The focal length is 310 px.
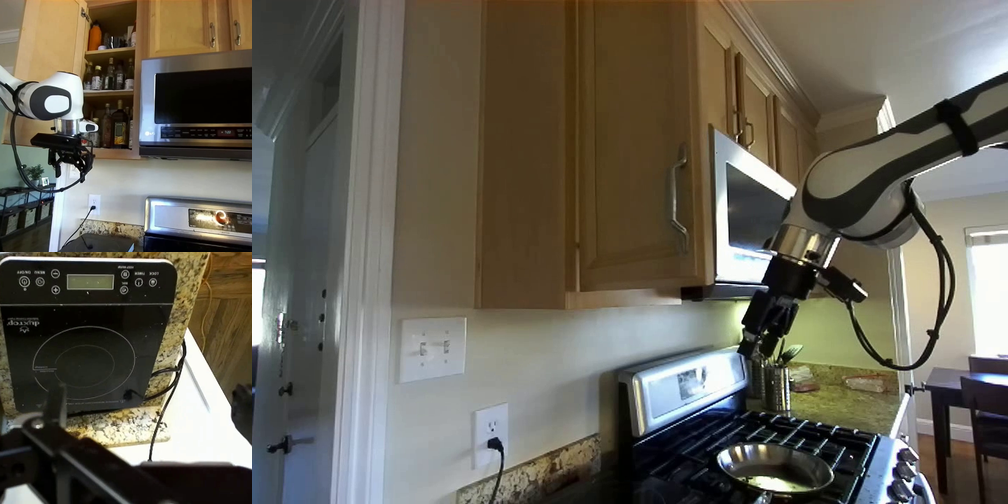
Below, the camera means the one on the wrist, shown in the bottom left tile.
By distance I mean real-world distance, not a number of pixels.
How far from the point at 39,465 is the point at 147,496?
0.056m

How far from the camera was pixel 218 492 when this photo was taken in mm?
90

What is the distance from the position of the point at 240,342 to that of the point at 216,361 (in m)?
0.208

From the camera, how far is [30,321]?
0.503 metres

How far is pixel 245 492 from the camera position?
9.0 centimetres

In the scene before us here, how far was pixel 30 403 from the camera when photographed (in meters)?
0.658

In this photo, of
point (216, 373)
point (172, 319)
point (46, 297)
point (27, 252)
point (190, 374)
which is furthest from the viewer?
point (216, 373)

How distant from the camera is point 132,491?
0.076 meters

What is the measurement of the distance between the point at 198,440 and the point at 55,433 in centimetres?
77.1

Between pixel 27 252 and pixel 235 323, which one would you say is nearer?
pixel 27 252

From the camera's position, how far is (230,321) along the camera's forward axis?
202.6 cm

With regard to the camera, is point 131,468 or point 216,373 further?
point 216,373

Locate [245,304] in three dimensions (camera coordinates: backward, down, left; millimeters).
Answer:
(-1946, -448, -714)

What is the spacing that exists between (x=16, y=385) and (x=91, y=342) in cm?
18.3

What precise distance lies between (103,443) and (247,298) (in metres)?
1.520

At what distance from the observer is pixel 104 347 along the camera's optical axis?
0.581m

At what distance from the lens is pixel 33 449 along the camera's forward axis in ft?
0.349

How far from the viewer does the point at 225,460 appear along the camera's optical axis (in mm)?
809

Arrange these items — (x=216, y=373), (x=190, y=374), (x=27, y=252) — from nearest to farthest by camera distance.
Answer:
(x=27, y=252) → (x=190, y=374) → (x=216, y=373)

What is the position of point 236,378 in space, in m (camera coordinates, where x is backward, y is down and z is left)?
(-2.485, 0.001, -0.841)

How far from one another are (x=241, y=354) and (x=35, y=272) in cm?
206.3

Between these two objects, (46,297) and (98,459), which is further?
(46,297)

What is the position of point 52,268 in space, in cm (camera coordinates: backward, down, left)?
(-45.9, -16.8, 11.2)
